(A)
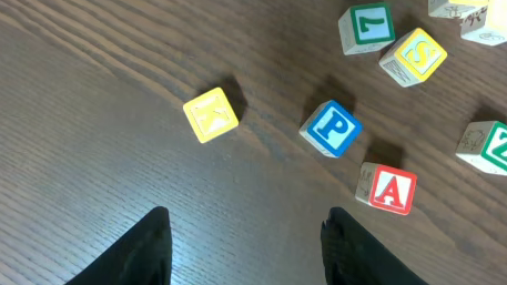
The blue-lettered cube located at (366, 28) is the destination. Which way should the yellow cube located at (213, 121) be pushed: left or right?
Right.
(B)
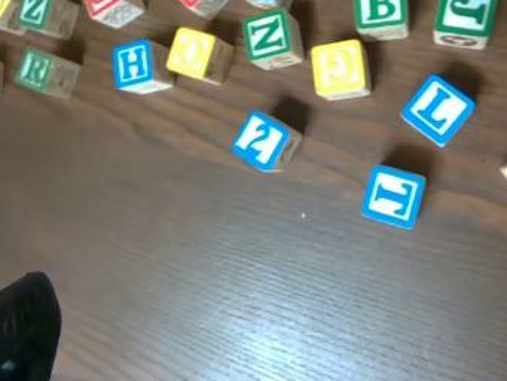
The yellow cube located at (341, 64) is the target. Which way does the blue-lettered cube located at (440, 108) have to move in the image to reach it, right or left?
Left.
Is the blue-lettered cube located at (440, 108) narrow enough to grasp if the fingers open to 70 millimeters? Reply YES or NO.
YES.
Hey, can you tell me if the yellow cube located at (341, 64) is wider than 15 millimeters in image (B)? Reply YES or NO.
YES.
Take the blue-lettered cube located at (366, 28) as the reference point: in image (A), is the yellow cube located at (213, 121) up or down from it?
Down.
